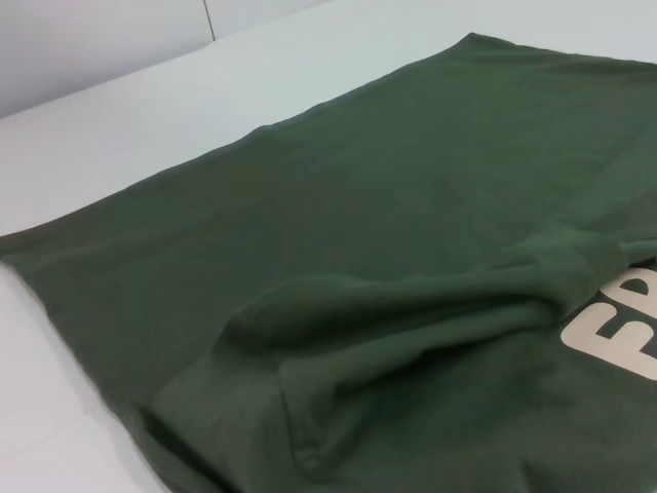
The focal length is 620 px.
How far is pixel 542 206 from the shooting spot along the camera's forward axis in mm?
377

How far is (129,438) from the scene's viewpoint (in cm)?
28.1

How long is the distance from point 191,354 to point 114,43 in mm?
585

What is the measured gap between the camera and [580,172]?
403 millimetres

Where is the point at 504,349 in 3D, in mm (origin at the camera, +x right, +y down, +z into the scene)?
(82, 45, 284)

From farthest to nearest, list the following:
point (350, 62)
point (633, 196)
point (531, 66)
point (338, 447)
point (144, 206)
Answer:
point (350, 62)
point (531, 66)
point (144, 206)
point (633, 196)
point (338, 447)

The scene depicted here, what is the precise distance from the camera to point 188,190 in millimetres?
483

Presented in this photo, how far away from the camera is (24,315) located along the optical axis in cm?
37.9

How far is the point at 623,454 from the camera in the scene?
0.230 metres

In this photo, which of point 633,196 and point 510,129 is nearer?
point 633,196

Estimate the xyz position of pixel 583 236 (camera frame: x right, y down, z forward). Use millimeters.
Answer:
(138, -7, 333)

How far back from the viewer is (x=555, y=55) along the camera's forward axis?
1.935 ft

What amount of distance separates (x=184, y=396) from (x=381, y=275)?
0.411 ft

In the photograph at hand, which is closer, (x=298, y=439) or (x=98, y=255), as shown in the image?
(x=298, y=439)

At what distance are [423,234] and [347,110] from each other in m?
0.227

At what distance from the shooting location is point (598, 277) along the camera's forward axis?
310 millimetres

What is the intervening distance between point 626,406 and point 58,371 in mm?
270

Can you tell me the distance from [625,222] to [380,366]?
17.1 centimetres

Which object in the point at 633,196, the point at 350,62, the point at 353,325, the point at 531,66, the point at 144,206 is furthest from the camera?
the point at 350,62

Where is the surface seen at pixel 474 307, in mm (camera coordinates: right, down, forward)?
(73, 27, 300)

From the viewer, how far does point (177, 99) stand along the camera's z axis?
68.1cm

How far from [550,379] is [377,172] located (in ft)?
0.748

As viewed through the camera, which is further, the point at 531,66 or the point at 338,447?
the point at 531,66
